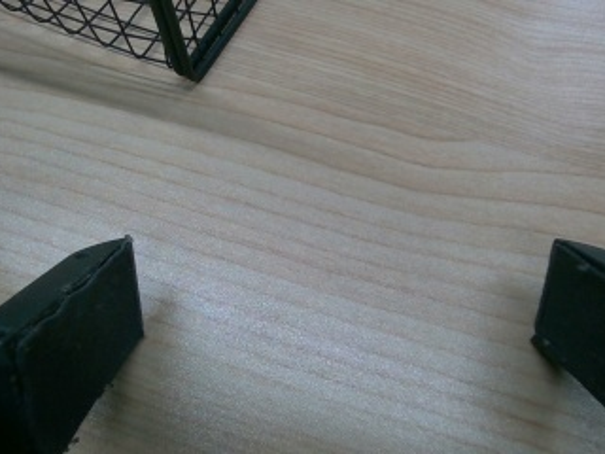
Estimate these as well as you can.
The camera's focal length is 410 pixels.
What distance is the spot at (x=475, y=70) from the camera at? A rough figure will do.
13 cm or so.

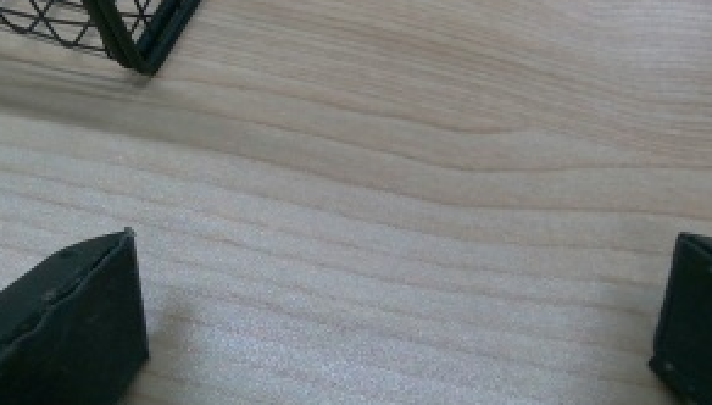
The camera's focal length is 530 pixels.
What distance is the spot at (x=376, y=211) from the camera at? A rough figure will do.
11 cm or so.

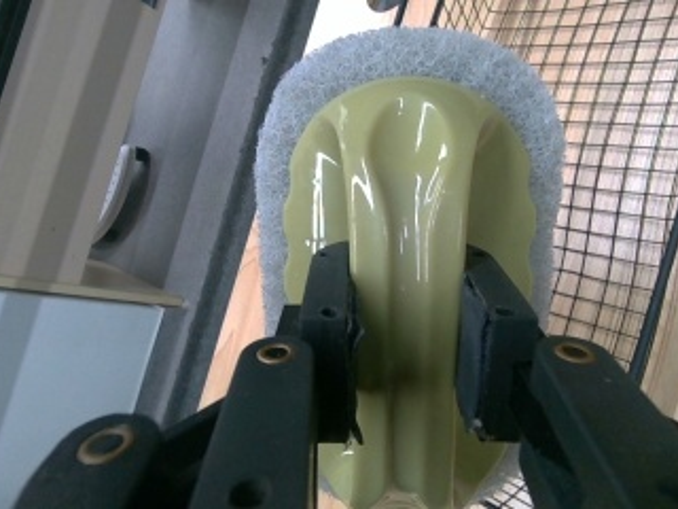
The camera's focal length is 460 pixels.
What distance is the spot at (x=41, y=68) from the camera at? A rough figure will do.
108 cm or so.

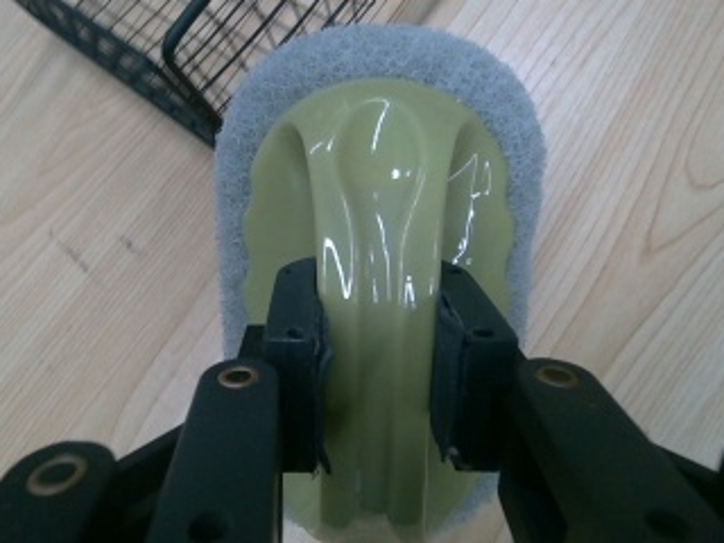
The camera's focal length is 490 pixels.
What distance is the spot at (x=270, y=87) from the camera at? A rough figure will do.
10 cm or so.

